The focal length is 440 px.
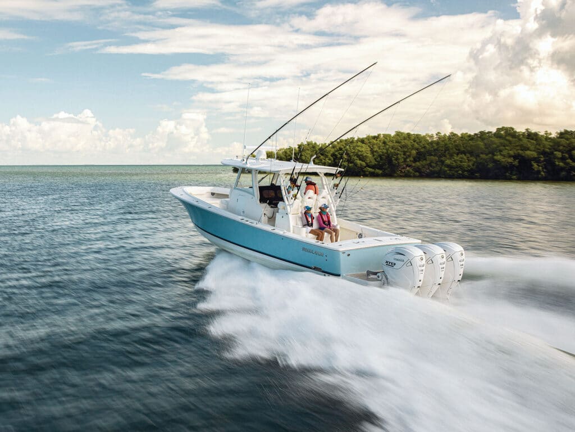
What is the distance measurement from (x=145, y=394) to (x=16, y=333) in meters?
3.07

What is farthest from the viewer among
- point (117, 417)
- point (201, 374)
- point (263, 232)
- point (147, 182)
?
point (147, 182)

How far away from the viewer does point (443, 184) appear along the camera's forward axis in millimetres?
52438

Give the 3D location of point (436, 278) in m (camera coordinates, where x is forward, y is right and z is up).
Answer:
(7.23, 2.47, -1.04)

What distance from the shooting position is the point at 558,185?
50.4 meters

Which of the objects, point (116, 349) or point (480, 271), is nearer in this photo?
point (116, 349)

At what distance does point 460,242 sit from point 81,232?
43.9ft

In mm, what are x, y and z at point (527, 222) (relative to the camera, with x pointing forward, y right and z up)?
(19656, 10811, -291)

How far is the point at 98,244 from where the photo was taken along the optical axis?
13.6 meters

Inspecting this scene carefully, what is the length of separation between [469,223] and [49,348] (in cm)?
1743

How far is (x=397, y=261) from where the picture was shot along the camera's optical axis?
7148 mm

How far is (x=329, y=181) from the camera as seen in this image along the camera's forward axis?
11.3 meters

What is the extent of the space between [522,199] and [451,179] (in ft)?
129

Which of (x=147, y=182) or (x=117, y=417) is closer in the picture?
(x=117, y=417)

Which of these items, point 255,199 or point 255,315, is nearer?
point 255,315

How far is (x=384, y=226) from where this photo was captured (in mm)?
17859

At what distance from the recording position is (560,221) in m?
19.8

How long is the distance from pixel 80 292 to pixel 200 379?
15.1 feet

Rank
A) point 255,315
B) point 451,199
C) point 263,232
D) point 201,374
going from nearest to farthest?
point 201,374 → point 255,315 → point 263,232 → point 451,199

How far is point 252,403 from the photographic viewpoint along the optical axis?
5.00 meters

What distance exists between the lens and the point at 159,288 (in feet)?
30.5

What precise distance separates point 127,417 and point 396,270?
175 inches

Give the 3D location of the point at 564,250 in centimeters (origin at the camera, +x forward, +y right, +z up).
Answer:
(1363, 864, -106)
